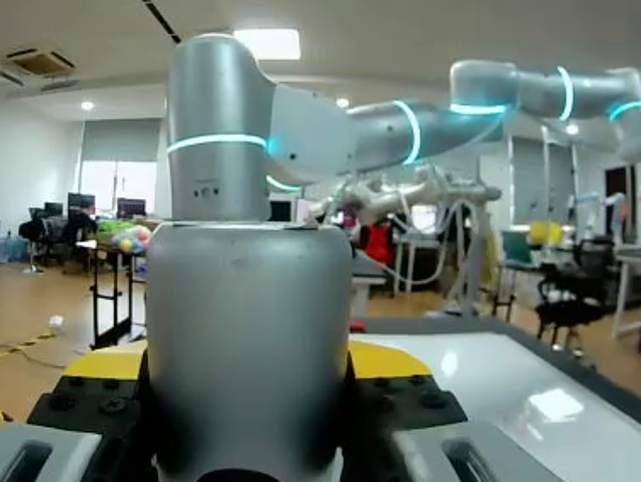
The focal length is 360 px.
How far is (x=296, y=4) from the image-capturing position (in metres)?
2.383

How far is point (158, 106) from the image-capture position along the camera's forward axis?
4.445 m

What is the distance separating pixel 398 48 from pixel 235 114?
11.324 ft

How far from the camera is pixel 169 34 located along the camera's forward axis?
8.840 ft

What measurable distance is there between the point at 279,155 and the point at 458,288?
2.273 m

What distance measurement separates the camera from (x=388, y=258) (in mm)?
4688

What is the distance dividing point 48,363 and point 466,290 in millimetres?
2710

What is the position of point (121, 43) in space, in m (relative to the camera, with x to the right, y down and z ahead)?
(-1.898, -1.912, 2.728)

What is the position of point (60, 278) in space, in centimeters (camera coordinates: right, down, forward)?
(-312.8, 57.6, 357.0)

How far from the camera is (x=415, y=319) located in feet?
2.815

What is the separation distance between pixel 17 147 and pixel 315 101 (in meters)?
5.525

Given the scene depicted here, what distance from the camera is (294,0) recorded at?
233.1cm

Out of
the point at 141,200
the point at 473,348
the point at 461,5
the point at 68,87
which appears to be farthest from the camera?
the point at 141,200

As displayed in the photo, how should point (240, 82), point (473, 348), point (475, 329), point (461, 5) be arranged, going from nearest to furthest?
1. point (240, 82)
2. point (473, 348)
3. point (475, 329)
4. point (461, 5)

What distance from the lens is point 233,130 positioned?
0.987 ft

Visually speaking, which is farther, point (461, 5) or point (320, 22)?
point (320, 22)

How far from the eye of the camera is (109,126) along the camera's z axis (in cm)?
461.2

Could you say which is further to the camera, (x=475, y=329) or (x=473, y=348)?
(x=475, y=329)

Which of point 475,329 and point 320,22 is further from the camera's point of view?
point 320,22

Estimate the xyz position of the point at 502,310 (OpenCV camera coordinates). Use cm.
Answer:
(170.3, 68.4, 300.9)

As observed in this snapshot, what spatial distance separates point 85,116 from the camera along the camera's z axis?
14.724 ft

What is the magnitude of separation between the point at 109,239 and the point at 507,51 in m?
3.880

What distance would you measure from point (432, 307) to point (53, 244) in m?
4.997
